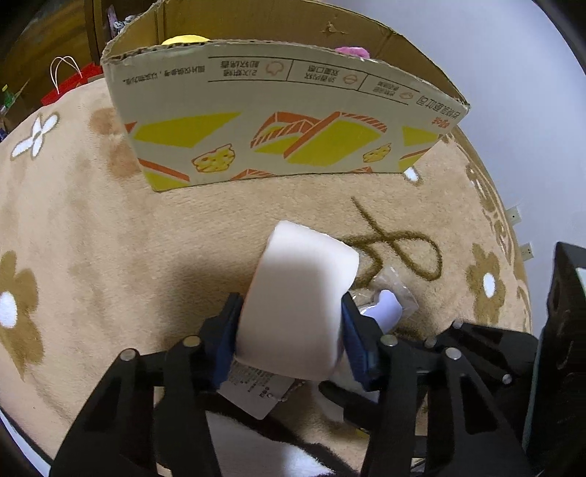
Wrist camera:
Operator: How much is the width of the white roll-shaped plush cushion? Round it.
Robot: 4 cm
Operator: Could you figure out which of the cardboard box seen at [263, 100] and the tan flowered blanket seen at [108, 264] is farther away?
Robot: the tan flowered blanket
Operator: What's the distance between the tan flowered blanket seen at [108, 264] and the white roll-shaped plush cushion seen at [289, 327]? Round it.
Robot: 13 cm
